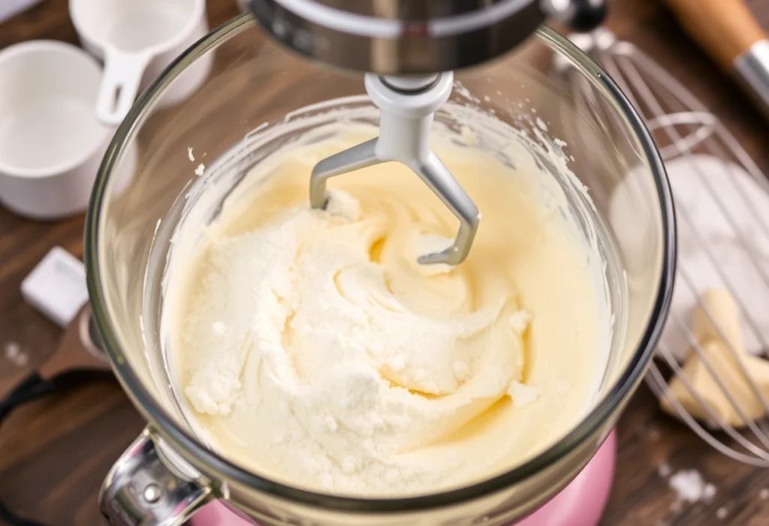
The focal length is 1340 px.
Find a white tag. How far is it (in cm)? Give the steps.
Location: (57, 287)
Edges: (57, 324), (58, 247)
Size in pixels = √((58 − 57)² + (324 − 247)²) = 77 px
Physical size ≈ 3.8 cm
Distance from the camera = focal length × physical size / size in pixels = 1340 × 3.8 / 77 = 66.1 cm
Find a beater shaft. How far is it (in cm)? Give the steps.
Location: (407, 151)
Edges: (366, 73), (460, 261)
Size in pixels = √((460 − 366)² + (261 − 73)²) = 210 px
Physical size ≈ 7.4 cm
Distance from the camera = focal length × physical size / size in pixels = 1340 × 7.4 / 210 = 47.2 cm
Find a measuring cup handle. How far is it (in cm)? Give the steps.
Location: (119, 85)
Edges: (107, 124), (129, 53)
Size in pixels = √((129 − 107)² + (124 − 53)²) = 74 px
Physical size ≈ 3.7 cm
Distance from the camera = focal length × physical size / size in pixels = 1340 × 3.7 / 74 = 67.0 cm
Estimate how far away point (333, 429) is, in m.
0.495
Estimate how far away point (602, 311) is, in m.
0.533
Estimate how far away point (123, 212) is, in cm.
51.6
